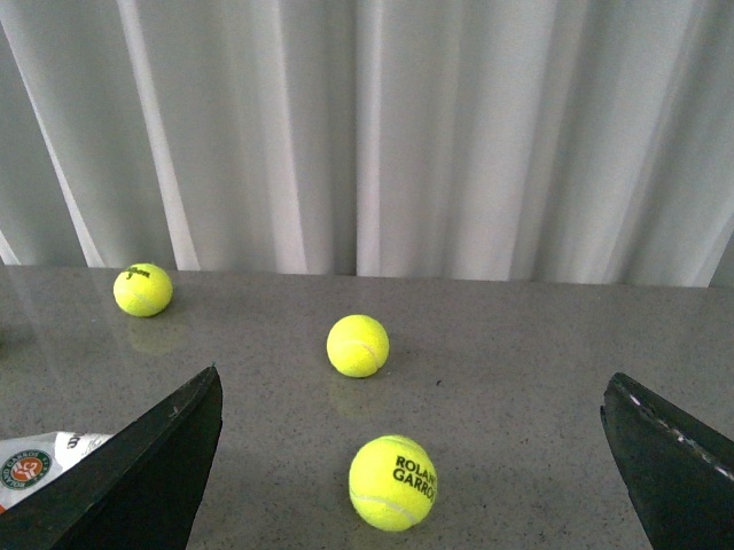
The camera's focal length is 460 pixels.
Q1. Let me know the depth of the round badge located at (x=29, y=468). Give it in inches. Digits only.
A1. 13.9

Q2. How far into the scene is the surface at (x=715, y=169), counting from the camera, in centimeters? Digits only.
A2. 60.6

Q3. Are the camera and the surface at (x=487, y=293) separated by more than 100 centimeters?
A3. no

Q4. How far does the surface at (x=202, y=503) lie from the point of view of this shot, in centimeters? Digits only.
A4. 37.2

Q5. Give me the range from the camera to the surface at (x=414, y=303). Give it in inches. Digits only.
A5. 25.4

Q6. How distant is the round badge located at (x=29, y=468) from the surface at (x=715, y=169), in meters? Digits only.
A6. 0.828

